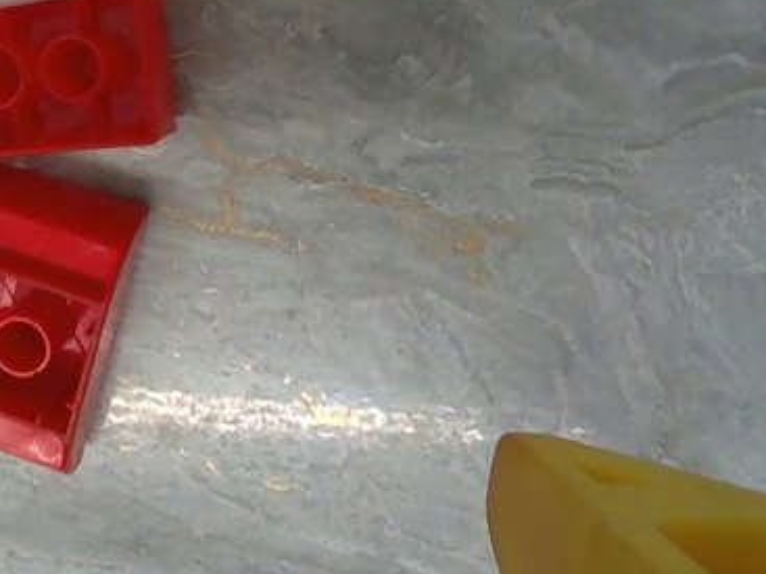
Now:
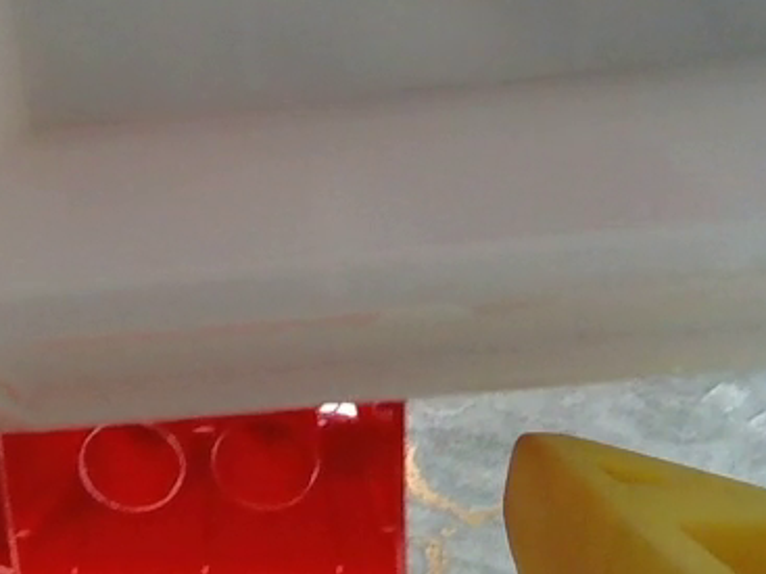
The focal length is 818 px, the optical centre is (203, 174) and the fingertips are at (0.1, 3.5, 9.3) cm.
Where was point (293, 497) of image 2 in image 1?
[88, 91]
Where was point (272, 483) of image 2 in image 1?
[77, 84]
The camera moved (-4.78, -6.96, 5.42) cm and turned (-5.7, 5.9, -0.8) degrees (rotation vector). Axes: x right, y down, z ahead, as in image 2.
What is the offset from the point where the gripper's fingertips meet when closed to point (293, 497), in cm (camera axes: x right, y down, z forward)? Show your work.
In image 1: (88, 91)
Lens distortion: small
With the camera's turn undone = (88, 91) rotated by (5.7, -5.9, 0.8) degrees = (0, 3)
Shift in y = 3 - 497 = -494 px
Pixels from centre = 3 - 174 = -171 px
Depth = (focal length * move down - pixels from centre * move ahead) / shift = (818 * (-6.96) - (-171) * 5.42) / (-494) = (-5693.28 - (-926.82)) / (-494) = -4766.46 / (-494) = 9.6 cm
Right of the camera = (x - centre x) * depth / focal length = (293 - 203) * 9.6 / 818 = 1.1 cm
Down from the camera = (y - centre y) * depth / focal length = (497 - 174) * 9.6 / 818 = 3.8 cm
Offset = (right, down, depth) - fingertips = (1.1, 3.8, 9.6) - (0.1, 3.5, 9.3) = (1.0, 0.3, 0.3) cm
Would the fingertips close on that exact spot? yes
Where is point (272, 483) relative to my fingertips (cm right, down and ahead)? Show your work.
In image 1: (77, 84)
Lens distortion: small
With the camera's turn undone = (77, 84) rotated by (5.7, -5.9, 0.8) degrees = (-12, -5)
Shift in y = -5 - 483 = -488 px
Pixels from centre = -5 - 174 = -179 px
Depth = (focal length * move down - pixels from centre * move ahead) / shift = (818 * (-6.96) - (-179) * 5.42) / (-488) = (-5693.28 - (-970.18)) / (-488) = -4723.1 / (-488) = 9.7 cm
Right of the camera = (x - centre x) * depth / focal length = (272 - 203) * 9.7 / 818 = 0.8 cm
Down from the camera = (y - centre y) * depth / focal length = (483 - 174) * 9.7 / 818 = 3.7 cm
Offset = (right, down, depth) - fingertips = (0.8, 3.7, 9.7) - (0.1, 3.5, 9.3) = (0.7, 0.2, 0.4) cm
Would the fingertips close on that exact spot? yes
